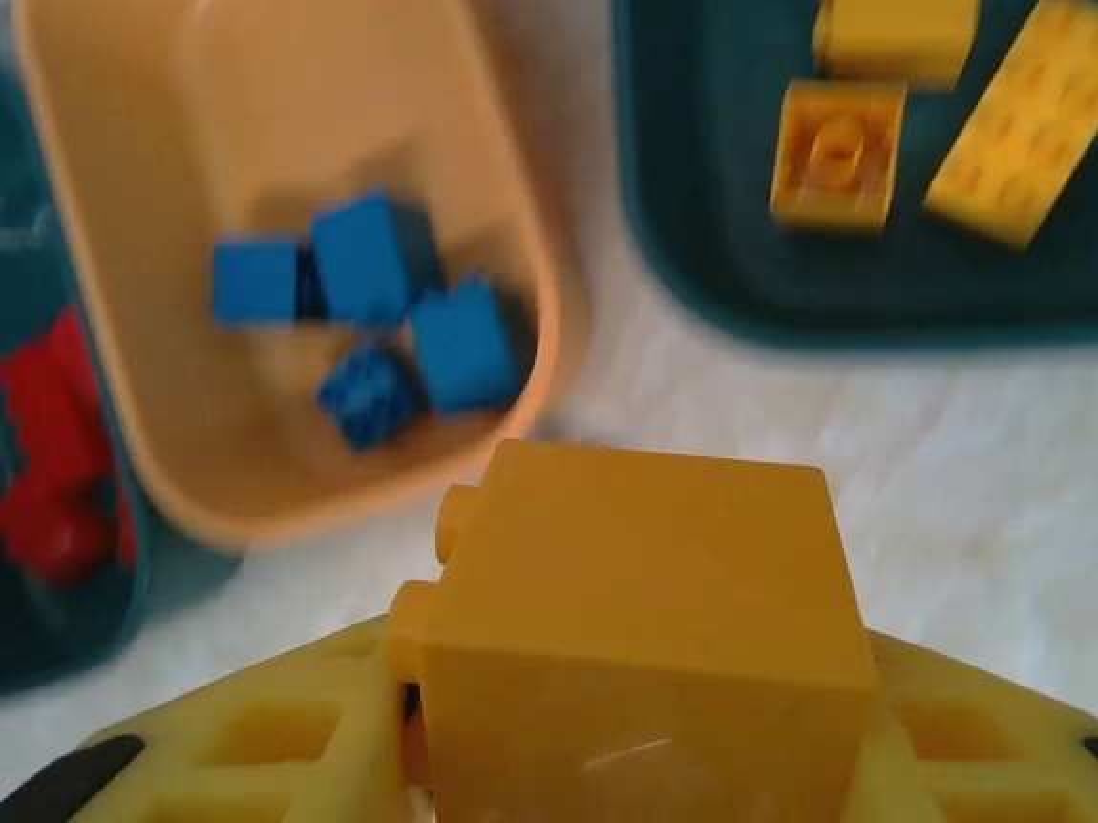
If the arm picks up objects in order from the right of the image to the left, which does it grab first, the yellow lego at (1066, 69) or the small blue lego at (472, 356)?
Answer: The yellow lego.
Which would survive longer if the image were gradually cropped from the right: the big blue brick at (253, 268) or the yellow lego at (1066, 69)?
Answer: The big blue brick.
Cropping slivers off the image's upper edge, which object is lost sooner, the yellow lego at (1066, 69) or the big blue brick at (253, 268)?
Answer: The yellow lego.
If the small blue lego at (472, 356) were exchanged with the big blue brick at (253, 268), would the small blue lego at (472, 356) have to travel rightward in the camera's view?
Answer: No.
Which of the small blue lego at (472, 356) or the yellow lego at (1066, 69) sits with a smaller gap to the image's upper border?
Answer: The yellow lego.
